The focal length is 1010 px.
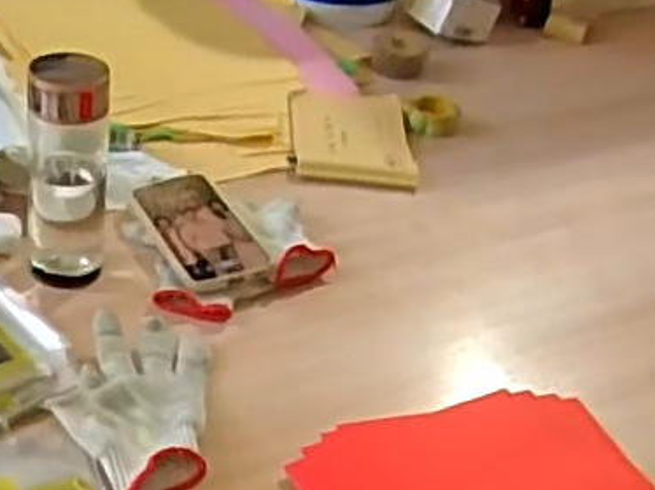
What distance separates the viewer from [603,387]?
35.51 inches

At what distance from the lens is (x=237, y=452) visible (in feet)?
2.35

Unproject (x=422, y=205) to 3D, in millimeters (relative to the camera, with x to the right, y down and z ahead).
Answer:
(95, -39, 1067)

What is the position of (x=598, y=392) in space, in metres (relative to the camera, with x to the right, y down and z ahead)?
(0.228, 0.128, 0.898)

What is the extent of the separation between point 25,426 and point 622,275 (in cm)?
58.4

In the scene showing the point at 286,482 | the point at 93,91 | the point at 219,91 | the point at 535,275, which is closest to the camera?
the point at 286,482

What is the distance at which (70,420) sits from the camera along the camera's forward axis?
0.68 m

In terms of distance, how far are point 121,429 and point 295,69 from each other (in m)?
0.66

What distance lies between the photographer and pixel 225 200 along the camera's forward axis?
3.111 ft

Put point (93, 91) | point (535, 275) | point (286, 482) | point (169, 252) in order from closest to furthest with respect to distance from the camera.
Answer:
1. point (286, 482)
2. point (93, 91)
3. point (169, 252)
4. point (535, 275)

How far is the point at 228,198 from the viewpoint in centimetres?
98.0

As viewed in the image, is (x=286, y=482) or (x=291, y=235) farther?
(x=291, y=235)

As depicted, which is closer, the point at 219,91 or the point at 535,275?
the point at 535,275

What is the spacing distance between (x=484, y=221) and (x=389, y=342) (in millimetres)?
231

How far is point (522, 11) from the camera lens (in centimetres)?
157.3

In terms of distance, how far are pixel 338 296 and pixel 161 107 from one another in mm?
384

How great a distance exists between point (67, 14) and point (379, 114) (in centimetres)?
42.1

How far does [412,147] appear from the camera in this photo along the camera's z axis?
1159 millimetres

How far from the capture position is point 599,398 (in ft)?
2.93

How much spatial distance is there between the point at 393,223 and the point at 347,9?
19.16 inches

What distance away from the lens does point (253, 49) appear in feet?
4.15

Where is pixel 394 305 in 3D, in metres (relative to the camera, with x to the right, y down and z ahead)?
(0.059, 0.055, 0.922)

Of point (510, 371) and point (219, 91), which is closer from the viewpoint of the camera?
point (510, 371)
